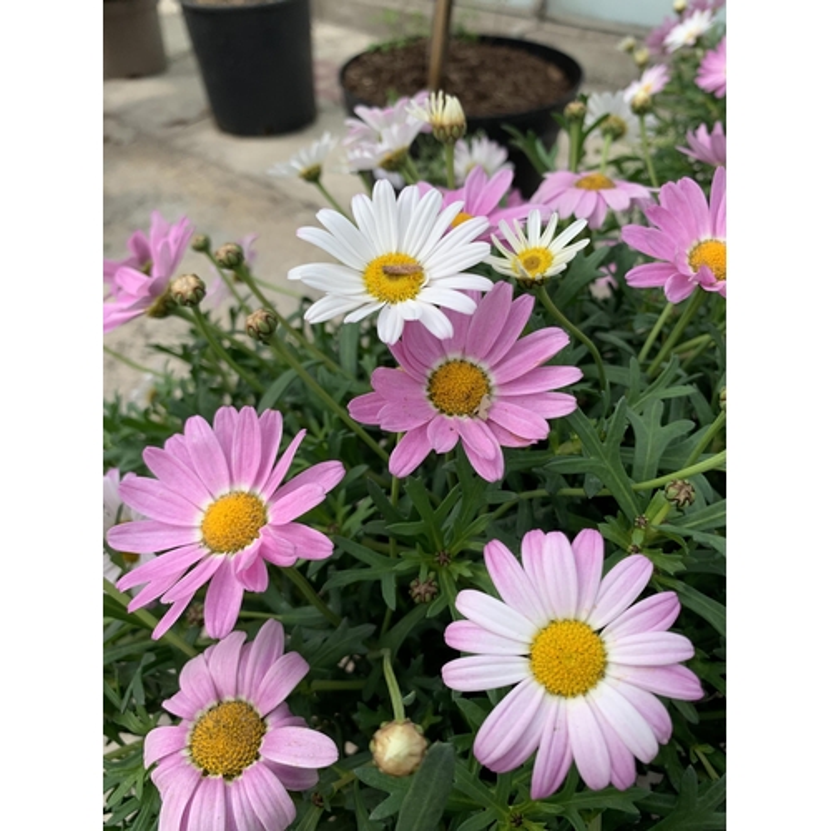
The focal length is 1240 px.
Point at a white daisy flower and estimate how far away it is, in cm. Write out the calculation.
Pixel: (396, 261)
Opposite edges: (290, 271), (489, 251)
Size in pixels = sqrt((489 - 290)^2 + (271 - 251)^2) = 200 px
Real size ≈ 4.6 cm
Depth = focal length * real size / size in pixels = 1240 * 4.6 / 200 = 28.5 cm
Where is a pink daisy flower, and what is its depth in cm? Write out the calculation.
Pixel: (569, 660)
Opposite edges: (526, 534), (615, 786)
Size in pixels = sqrt((615 - 526)^2 + (786 - 534)^2) = 267 px
Real size ≈ 5.6 cm
Depth = focal length * real size / size in pixels = 1240 * 5.6 / 267 = 26.0 cm
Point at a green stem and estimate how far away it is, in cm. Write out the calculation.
Pixel: (329, 399)
Opposite edges: (271, 341), (388, 461)
Size in pixels = sqrt((388 - 271)^2 + (461 - 341)^2) = 168 px
Real size ≈ 4.1 cm
Depth = focal length * real size / size in pixels = 1240 * 4.1 / 168 = 30.3 cm
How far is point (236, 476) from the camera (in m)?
0.288
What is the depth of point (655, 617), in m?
0.260
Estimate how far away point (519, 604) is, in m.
0.266
